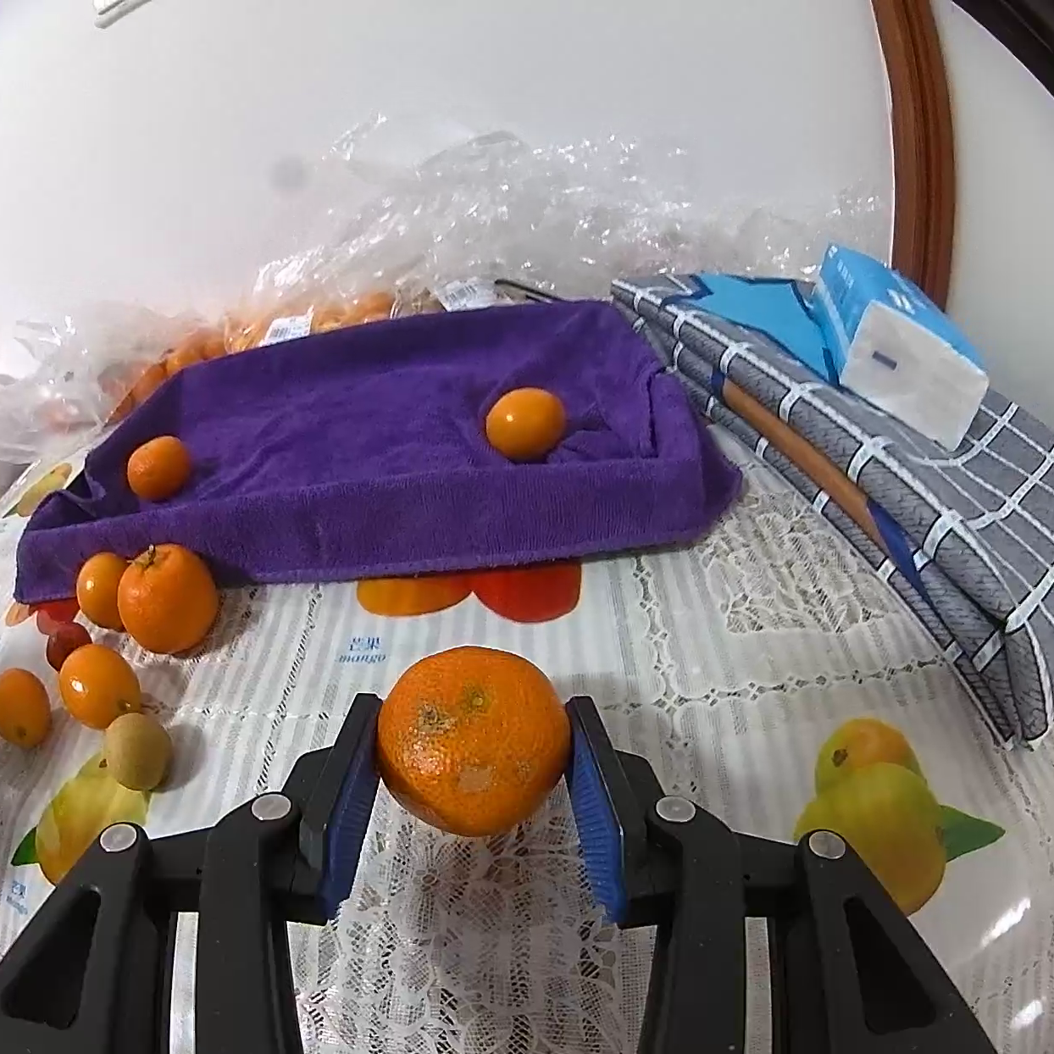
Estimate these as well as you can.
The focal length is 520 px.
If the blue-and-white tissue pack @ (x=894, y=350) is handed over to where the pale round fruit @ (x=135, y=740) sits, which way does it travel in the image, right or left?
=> Left.
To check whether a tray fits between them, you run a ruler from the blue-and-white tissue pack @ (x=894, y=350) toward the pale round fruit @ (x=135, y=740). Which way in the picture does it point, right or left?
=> Left.
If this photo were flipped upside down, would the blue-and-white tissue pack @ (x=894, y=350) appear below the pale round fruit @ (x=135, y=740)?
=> Yes.
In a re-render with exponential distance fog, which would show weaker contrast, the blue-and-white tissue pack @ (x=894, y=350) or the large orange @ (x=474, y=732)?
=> The blue-and-white tissue pack.
